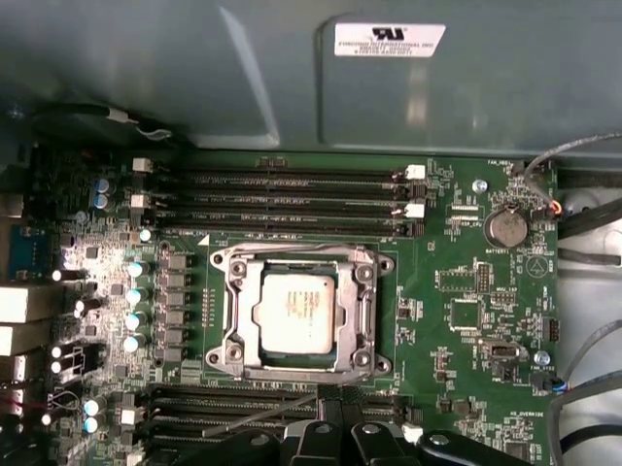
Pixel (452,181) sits 217mm from the camera.
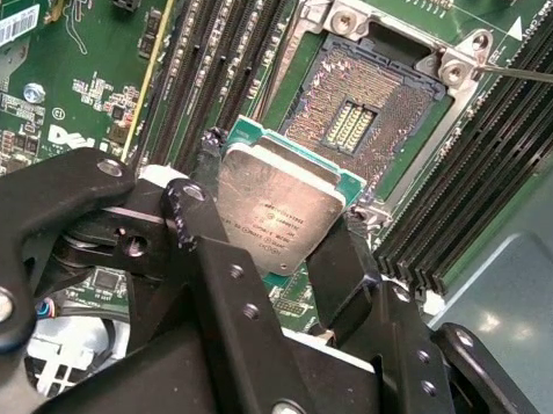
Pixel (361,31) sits 169mm from the camera.
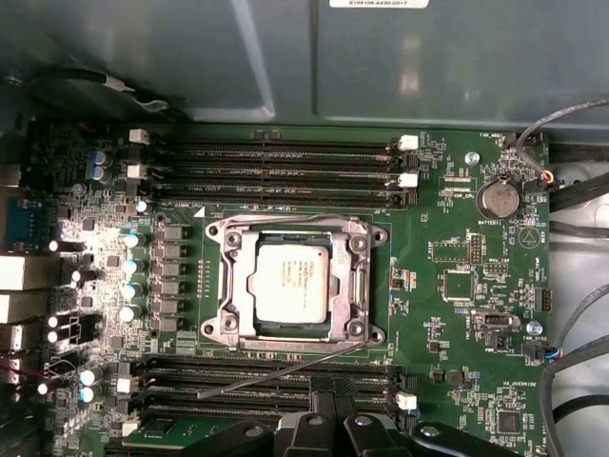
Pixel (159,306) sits 214mm from the camera.
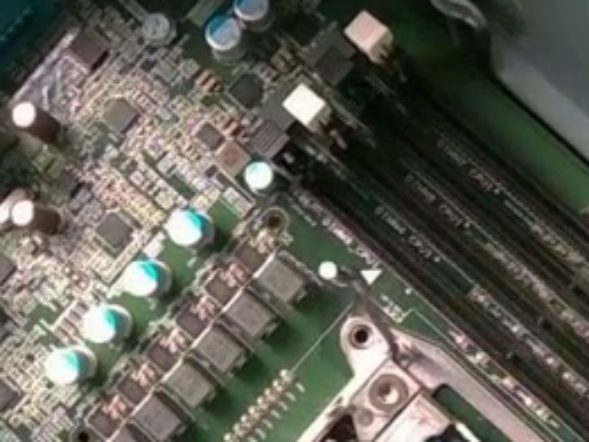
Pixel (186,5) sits 213mm from the camera.
